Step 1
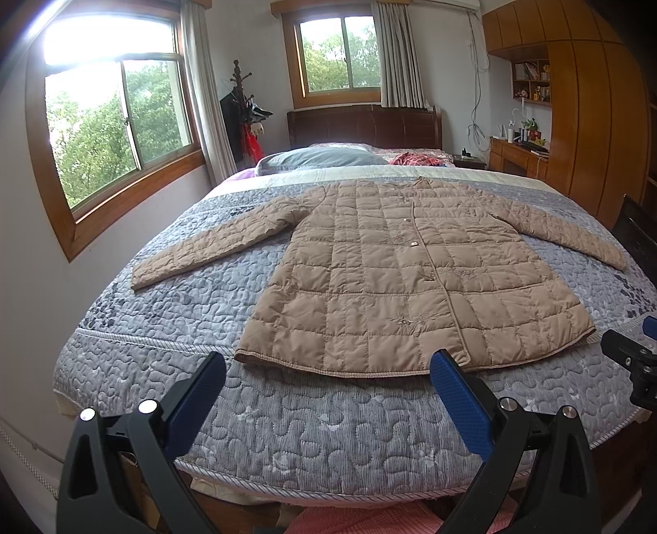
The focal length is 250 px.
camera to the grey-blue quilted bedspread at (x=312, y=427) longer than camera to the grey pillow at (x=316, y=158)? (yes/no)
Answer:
No.
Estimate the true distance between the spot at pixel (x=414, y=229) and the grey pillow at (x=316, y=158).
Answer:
Approximately 941 millimeters.
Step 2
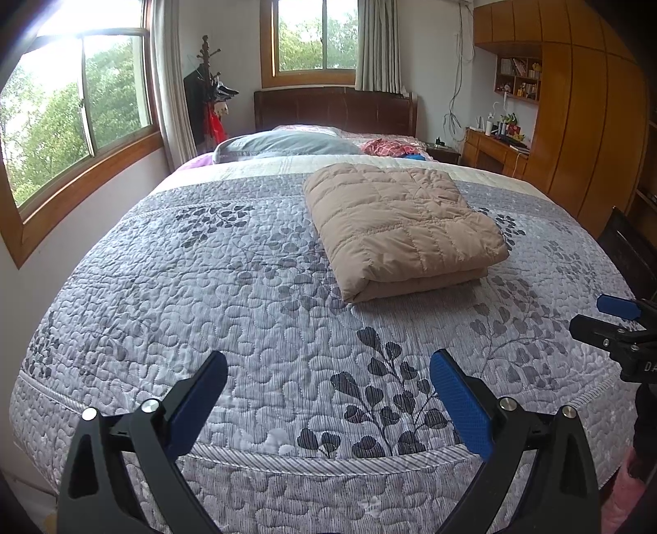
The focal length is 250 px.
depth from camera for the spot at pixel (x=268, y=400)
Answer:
Maybe 223 millimeters.
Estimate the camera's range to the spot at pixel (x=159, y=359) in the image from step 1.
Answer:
That's 292 millimeters.
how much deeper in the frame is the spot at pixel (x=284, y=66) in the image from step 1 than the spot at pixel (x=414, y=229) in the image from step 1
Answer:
Estimated 1806 millimeters.
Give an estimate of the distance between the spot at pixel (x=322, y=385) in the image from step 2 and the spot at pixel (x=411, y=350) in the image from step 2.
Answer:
106 millimeters
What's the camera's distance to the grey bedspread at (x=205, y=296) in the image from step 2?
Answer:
About 317 millimeters from the camera.
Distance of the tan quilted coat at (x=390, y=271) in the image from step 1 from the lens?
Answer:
I'd estimate 355 millimeters.
